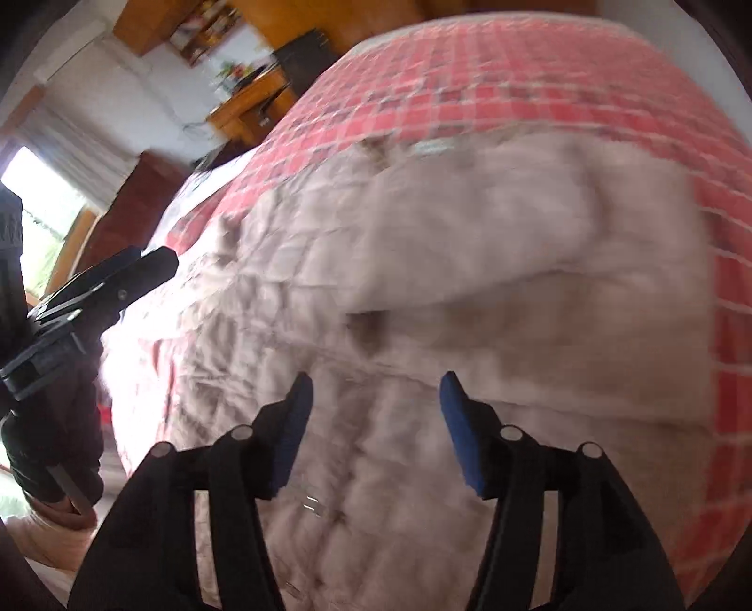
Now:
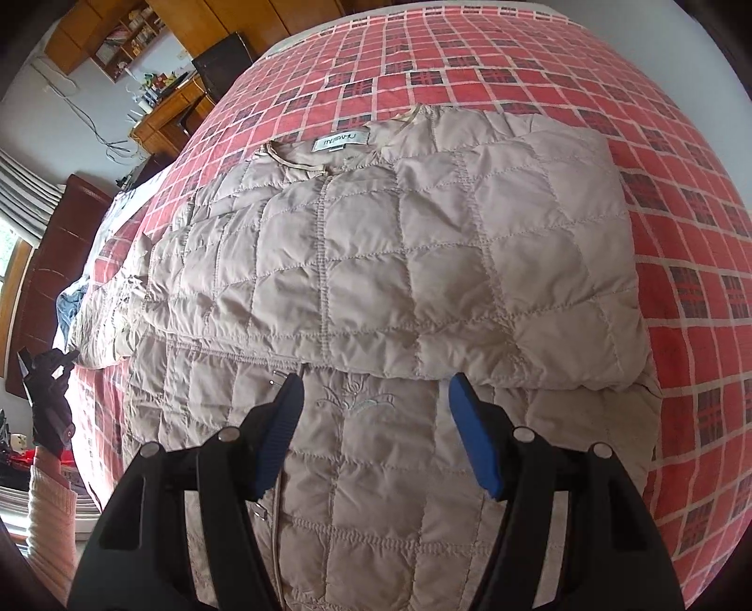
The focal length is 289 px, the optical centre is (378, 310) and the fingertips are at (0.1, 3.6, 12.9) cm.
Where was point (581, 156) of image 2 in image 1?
[669, 193]
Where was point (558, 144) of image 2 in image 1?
[649, 177]
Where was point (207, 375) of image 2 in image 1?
[284, 364]
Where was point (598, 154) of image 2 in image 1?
[681, 190]
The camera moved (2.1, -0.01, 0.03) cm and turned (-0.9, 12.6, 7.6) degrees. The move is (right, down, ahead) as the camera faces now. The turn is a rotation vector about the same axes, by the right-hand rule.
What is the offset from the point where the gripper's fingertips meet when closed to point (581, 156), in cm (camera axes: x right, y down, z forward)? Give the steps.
In image 1: (669, 193)
Lens distortion: too large to triangulate
Estimated depth ≈ 14.5 cm
Right of the camera ≈ 14.5 cm
Down from the camera ≈ -11.0 cm
Offset = (right, down, depth) - fingertips = (14.5, -11.0, 14.5) - (0.1, 3.6, 12.9) = (14.4, -14.6, 1.6) cm
Would closing now pinch that exact spot? no
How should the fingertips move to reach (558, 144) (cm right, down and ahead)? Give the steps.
In image 1: (649, 177)
Lens distortion: too large to triangulate
Estimated depth ≈ 15.5 cm
Right of the camera ≈ 13.2 cm
Down from the camera ≈ -12.3 cm
Offset = (right, down, depth) - fingertips = (13.2, -12.3, 15.5) - (0.1, 3.6, 12.9) = (13.1, -15.9, 2.6) cm
Would closing now pinch that exact spot? no
